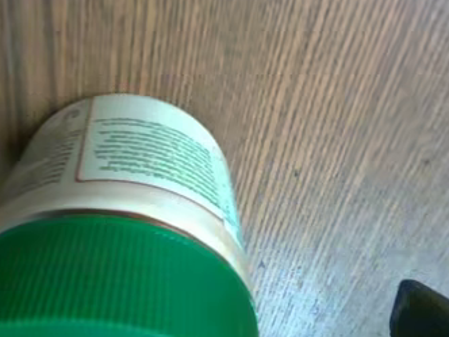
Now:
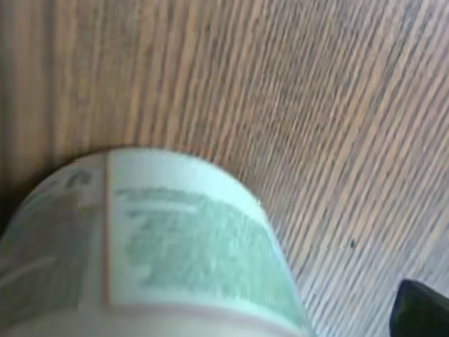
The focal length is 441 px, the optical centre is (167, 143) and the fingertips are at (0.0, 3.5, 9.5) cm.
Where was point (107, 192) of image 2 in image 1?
[88, 121]
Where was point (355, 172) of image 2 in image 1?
[291, 112]
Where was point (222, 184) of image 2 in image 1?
[177, 119]
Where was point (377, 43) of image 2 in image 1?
[298, 9]
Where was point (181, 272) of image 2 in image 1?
[128, 164]
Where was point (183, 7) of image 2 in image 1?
out of view
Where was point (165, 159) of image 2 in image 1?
[135, 100]
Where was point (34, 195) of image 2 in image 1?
[41, 129]
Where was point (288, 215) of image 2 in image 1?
[241, 149]
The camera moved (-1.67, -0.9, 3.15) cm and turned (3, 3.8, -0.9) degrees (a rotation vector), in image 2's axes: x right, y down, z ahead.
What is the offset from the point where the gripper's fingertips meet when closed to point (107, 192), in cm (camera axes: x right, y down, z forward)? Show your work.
Match in image 1: (88, 121)
Lens distortion: small
Corrected for the turn = (88, 121) rotated by (-3, -3.8, 0.9) degrees = (58, 142)
Shift in y = 142 - 192 = -50 px
Pixels from centre = 142 - 143 = -1 px
Depth = (focal length × move down - pixels from centre × move ahead) / shift = (441 × (-0.9) - (-1) × 3.15) / (-50) = (-396.9 - (-3.15)) / (-50) = -393.75 / (-50) = 7.9 cm
Right of the camera = (x - centre x) × depth / focal length = (107 - 167) × 7.9 / 441 = -1.1 cm
Down from the camera = (y - centre y) × depth / focal length = (192 - 143) × 7.9 / 441 = 0.9 cm
From the fingertips = (right, down, depth) - fingertips = (-1.1, 0.9, 7.9) - (0.0, 3.5, 9.5) = (-1.1, -2.6, -1.6) cm
Between the fingers? no
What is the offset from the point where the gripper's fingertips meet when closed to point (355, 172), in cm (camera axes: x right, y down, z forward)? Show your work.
Match in image 1: (291, 112)
Lens distortion: small
Corrected for the turn = (291, 112) rotated by (-3, -3.8, 0.9) degrees = (260, 137)
Shift in x = 260 - 355 = -95 px
Pixels from centre = 260 - 167 = 93 px
Depth = (focal length × move right - pixels from centre × move ahead) / shift = (441 × (-1.67) - 93 × 3.15) / (-95) = (-736.47 - 292.95) / (-95) = -1029.42 / (-95) = 10.8 cm
Right of the camera = (x - centre x) × depth / focal length = (355 - 167) × 10.8 / 441 = 4.6 cm
Down from the camera = (y - centre y) × depth / focal length = (172 - 143) × 10.8 / 441 = 0.7 cm
From the fingertips = (right, down, depth) - fingertips = (4.6, 0.7, 10.8) - (0.0, 3.5, 9.5) = (4.6, -2.8, 1.3) cm
Between the fingers? no
